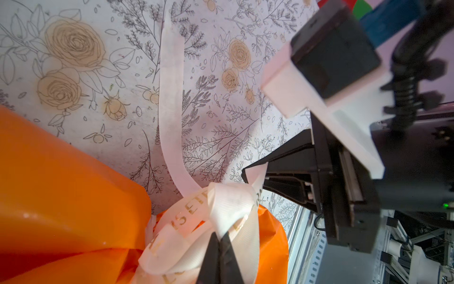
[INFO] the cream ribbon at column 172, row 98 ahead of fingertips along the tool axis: 12cm
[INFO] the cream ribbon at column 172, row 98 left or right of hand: Left
